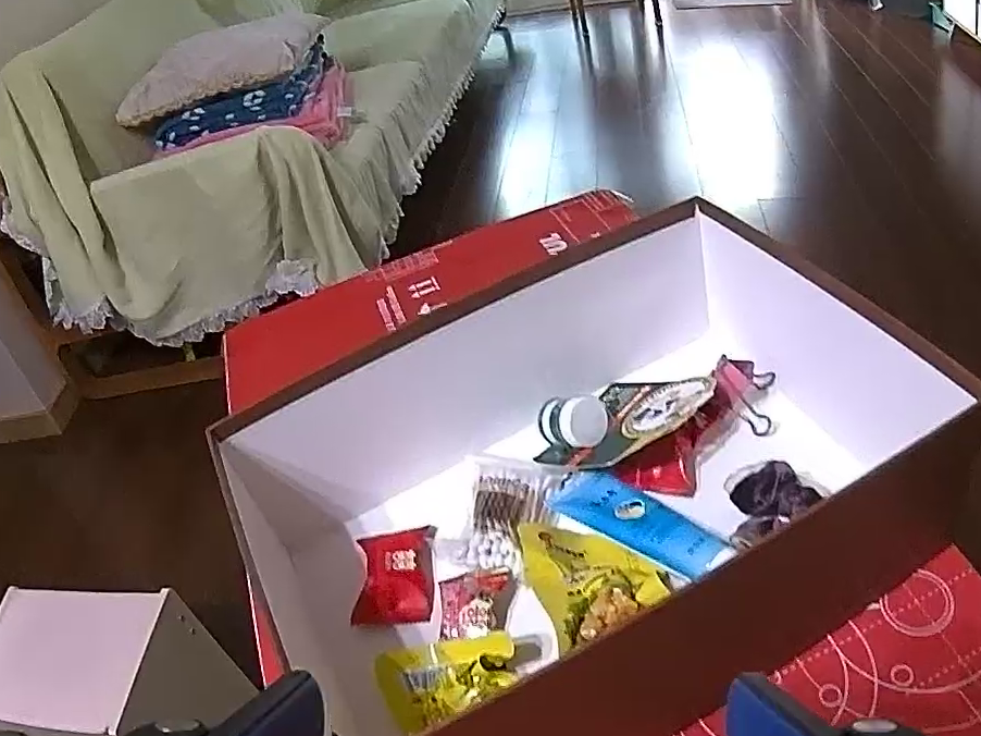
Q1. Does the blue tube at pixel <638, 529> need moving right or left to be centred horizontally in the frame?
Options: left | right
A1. left

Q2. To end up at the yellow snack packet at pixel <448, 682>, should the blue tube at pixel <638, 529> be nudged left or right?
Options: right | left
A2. left

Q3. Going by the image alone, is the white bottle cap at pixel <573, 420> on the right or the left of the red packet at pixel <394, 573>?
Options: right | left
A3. right

